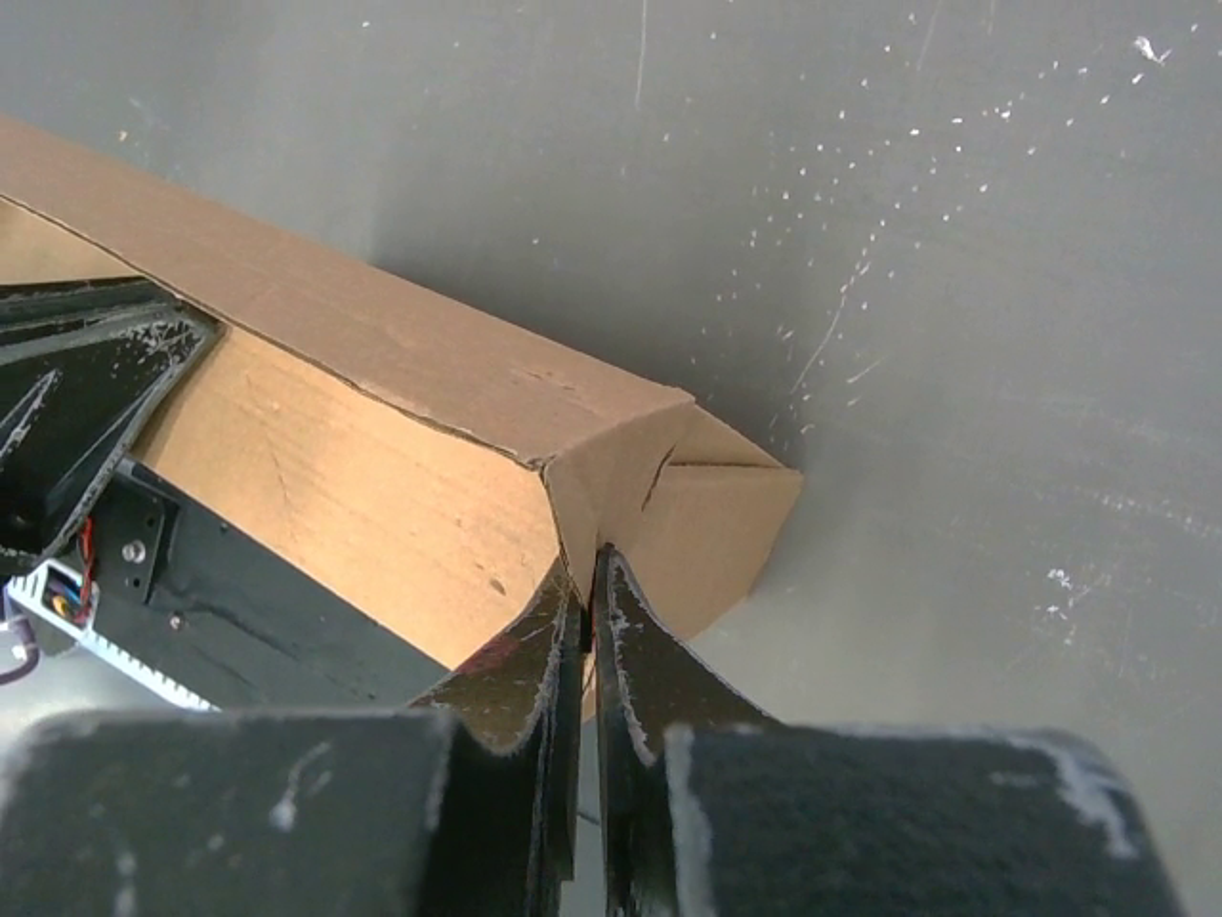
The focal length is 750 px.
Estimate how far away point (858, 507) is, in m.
0.31
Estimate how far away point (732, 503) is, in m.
0.22
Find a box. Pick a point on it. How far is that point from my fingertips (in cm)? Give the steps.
Where the fingertips would meet: pixel (592, 566), depth: about 14.9 cm
Box: pixel (426, 453), depth: about 17.5 cm
Ahead = object depth - fingertip depth = 17.5 - 14.9 = 2.6 cm
Right of the fingertips: about -3.9 cm
Down from the fingertips: about -2.3 cm
Total distance = sqrt(ahead^2 + right^2 + down^2) = sqrt(2.6^2 + (-3.9)^2 + (-2.3)^2) = 5.2 cm
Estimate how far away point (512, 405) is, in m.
0.14
